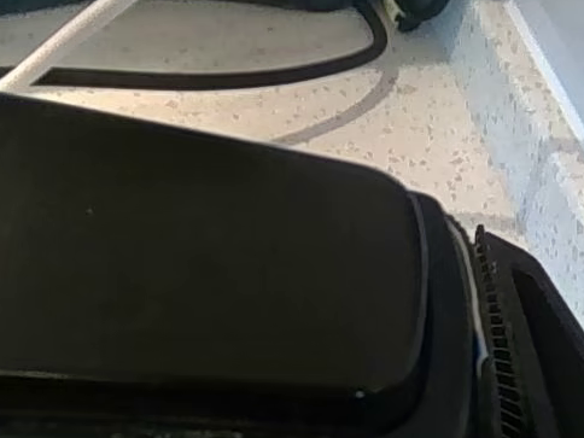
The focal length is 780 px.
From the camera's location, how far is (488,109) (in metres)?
0.341

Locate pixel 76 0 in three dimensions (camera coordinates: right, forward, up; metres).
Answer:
(-0.101, 0.385, 0.102)

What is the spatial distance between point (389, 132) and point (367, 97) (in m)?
0.025

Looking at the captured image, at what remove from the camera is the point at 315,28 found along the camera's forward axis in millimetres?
393

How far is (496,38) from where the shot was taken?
1.120 ft

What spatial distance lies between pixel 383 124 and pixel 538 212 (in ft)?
0.273

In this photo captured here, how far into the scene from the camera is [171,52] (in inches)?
14.70

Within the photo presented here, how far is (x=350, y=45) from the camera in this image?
1.265ft

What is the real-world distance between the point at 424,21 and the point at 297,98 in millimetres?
82

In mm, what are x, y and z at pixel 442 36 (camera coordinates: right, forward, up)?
(74, 386, 88)

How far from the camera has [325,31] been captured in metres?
0.392

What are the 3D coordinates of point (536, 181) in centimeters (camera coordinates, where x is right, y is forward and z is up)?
(9.5, 30.2, 1.4)

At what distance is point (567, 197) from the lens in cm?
28.2

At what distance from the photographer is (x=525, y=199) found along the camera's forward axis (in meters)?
0.310

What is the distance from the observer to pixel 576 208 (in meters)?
0.277
